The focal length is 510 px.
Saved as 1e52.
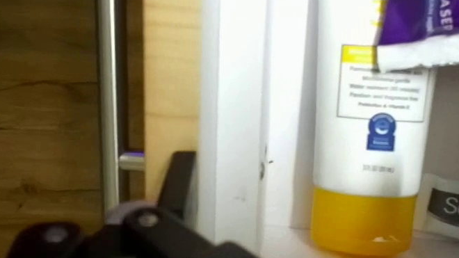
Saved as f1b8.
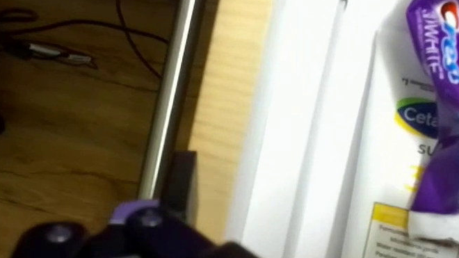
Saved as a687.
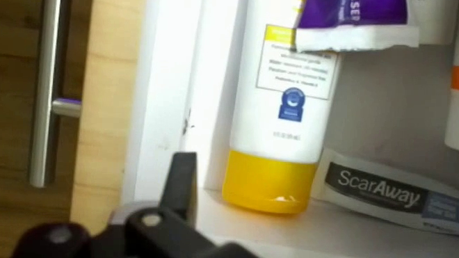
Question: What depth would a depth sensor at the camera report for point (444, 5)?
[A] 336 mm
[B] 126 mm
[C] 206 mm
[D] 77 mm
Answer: C

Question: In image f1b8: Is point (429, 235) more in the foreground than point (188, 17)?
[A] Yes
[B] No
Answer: A

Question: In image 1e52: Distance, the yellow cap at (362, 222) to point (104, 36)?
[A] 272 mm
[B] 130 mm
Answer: B

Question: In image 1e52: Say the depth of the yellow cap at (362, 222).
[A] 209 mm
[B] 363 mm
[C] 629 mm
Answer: A

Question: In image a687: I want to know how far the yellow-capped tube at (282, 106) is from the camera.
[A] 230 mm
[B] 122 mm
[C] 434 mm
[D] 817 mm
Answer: A

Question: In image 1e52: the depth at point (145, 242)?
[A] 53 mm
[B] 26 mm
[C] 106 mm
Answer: C

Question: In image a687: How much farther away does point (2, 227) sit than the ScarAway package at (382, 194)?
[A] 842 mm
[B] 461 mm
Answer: A

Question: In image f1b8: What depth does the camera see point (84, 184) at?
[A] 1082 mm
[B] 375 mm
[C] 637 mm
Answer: A

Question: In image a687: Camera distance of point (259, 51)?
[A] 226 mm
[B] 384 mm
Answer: A

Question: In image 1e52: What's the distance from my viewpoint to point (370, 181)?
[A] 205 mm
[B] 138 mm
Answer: A

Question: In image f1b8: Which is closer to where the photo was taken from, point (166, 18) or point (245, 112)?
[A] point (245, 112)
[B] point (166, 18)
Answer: A

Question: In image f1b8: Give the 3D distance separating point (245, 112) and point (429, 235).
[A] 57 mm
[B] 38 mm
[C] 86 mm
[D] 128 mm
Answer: C

